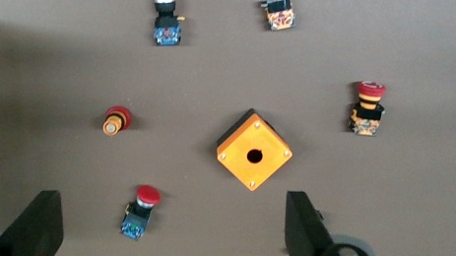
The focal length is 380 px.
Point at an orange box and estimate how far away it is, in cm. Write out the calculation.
Position in the image: (252, 151)
Edge pixels: (231, 171), (273, 130)
Size in the image = sqrt((273 - 231)**2 + (171 - 130)**2) = 59 px
Physical size ~ 8.2 cm
Distance from the camera = focal length * physical size / size in the image = 380 * 8.2 / 59 = 52.8 cm
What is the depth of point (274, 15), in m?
0.518
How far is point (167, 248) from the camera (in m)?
0.619
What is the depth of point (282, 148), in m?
0.517
